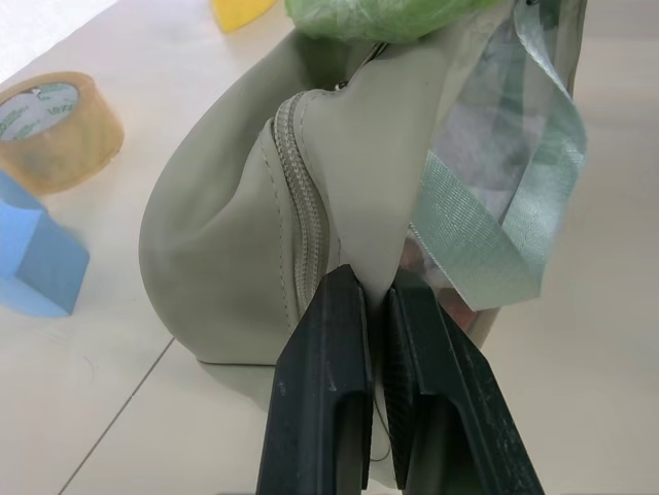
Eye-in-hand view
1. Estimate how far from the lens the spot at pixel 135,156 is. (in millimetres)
347 mm.
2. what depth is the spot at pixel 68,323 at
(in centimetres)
25.8 cm.
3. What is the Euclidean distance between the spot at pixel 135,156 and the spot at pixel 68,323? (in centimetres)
15.6 cm.
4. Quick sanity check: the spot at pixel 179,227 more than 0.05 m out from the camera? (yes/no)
Yes.
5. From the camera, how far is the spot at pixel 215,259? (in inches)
4.1 in.
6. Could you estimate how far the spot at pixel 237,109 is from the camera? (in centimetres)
10.7 cm.
